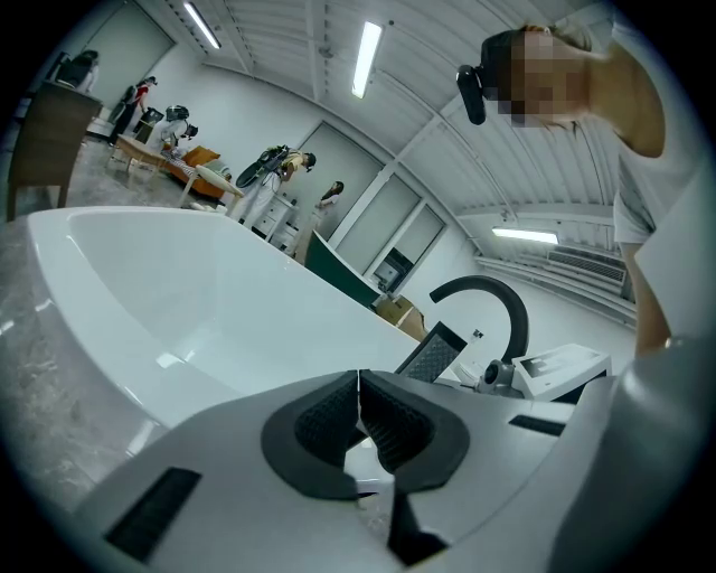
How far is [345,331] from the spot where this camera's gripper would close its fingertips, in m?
0.767

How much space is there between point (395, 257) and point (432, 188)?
1.643 meters

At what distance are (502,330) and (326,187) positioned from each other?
441.3 centimetres

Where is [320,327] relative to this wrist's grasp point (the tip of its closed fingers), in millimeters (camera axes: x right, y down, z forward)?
(-191, 145, 707)

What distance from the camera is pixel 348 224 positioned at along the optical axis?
10.337ft

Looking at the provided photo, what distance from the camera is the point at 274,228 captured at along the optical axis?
8.348ft

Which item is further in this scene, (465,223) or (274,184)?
(465,223)

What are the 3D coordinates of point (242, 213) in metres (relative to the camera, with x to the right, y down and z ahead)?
(-1.710, -1.110, 2.108)

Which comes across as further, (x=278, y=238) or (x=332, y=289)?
(x=278, y=238)

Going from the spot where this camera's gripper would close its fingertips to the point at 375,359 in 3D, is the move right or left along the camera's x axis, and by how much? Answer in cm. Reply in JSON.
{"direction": "right", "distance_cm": 9.6}

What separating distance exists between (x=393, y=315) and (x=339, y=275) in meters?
1.289

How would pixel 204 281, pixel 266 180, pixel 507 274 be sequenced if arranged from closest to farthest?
pixel 204 281, pixel 266 180, pixel 507 274

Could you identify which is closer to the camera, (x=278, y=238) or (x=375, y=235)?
(x=278, y=238)

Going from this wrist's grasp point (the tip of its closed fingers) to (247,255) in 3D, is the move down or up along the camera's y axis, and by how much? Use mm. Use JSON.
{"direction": "up", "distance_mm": 196}

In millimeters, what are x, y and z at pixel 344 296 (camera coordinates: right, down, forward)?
(-66, 41, 827)

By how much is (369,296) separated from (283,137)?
3.435 meters

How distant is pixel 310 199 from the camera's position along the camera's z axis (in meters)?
3.017

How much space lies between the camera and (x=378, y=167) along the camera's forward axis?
297.0 cm

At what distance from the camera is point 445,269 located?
366.9cm

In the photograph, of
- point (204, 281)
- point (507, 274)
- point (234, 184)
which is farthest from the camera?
point (507, 274)

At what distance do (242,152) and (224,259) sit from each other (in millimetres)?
3505

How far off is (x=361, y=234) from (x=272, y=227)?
169.1 cm

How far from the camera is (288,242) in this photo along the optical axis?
3.088 metres

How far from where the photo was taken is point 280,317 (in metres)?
0.757

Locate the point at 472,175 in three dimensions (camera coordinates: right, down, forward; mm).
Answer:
(1809, -1769, 2052)

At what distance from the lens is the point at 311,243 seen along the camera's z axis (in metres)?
2.002

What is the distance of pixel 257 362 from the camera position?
71.5cm
